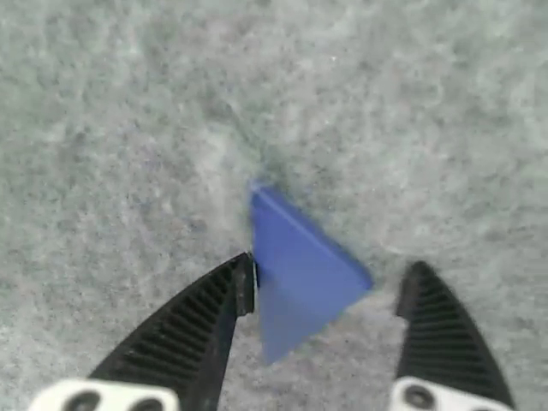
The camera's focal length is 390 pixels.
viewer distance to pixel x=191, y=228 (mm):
126
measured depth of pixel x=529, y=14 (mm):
89
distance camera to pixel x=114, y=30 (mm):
104
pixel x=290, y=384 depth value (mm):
147
